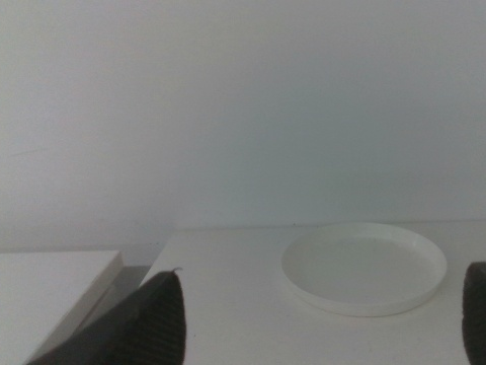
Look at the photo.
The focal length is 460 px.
The white bowl located at column 363, row 269 lies ahead of the gripper tips, along the gripper axis, by 36 cm.
Measured against the claw, the white bowl located at column 363, row 269 lies right.
